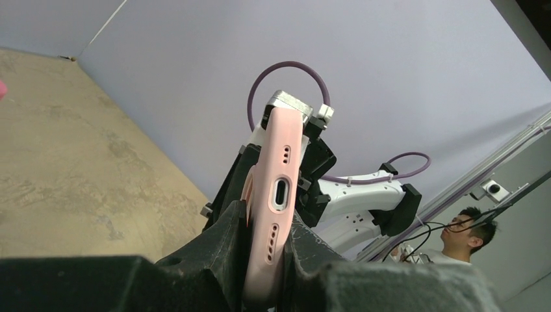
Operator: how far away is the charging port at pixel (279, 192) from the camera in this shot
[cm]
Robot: The depth of the charging port at pixel (279, 192) is 8.3 centimetres.
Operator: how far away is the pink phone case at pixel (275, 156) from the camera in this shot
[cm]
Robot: The depth of the pink phone case at pixel (275, 156) is 8.3 centimetres.
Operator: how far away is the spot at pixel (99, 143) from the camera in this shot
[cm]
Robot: The depth of the spot at pixel (99, 143) is 61.0 centimetres.
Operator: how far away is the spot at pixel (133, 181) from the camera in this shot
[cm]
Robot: The depth of the spot at pixel (133, 181) is 61.6 centimetres.
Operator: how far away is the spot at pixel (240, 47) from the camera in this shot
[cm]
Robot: The depth of the spot at pixel (240, 47) is 77.1 centimetres.
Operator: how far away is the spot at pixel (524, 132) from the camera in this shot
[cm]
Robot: The depth of the spot at pixel (524, 132) is 77.0 centimetres.
